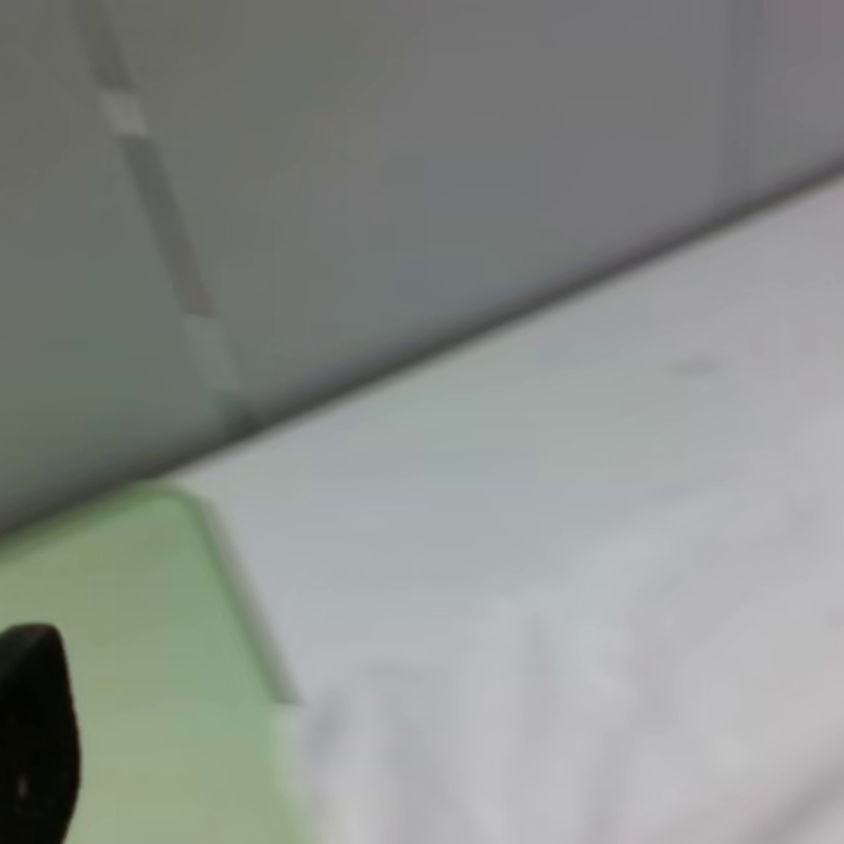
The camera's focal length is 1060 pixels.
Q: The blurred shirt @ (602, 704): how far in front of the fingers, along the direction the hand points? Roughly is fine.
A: 26 centimetres
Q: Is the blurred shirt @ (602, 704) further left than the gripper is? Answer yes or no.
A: No
